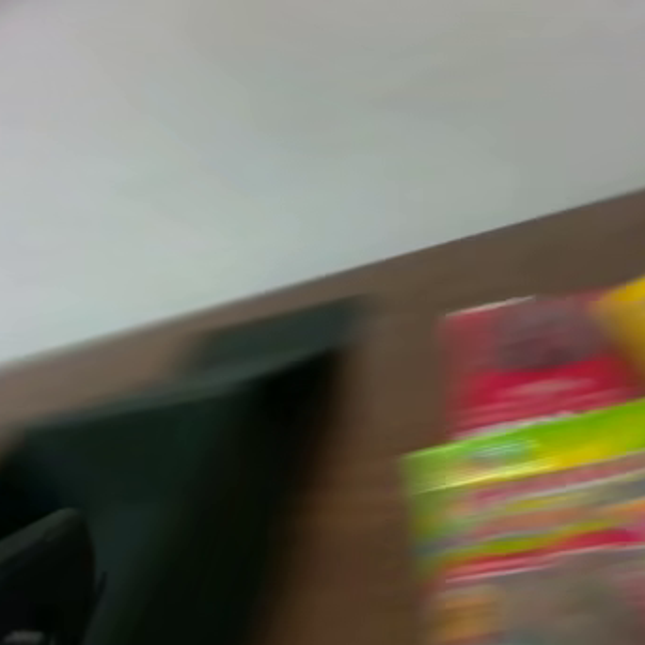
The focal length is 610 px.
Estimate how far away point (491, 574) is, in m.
0.269
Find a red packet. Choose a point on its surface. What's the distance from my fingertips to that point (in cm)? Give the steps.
Where the fingertips would meet: pixel (378, 560), depth ≈ 9.5 cm
Red packet: pixel (542, 369), depth ≈ 35.4 cm
Forward = object depth − fingertip depth = 35.4 − 9.5 = 25.9 cm
Right of the fingertips ≈ 9.4 cm
Down from the fingertips ≈ -1.5 cm
Total distance = √(forward² + right² + down²) = √(25.9² + 9.4² + (-1.5)²) = 27.6 cm
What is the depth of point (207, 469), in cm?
30.3
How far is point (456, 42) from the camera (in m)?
0.526
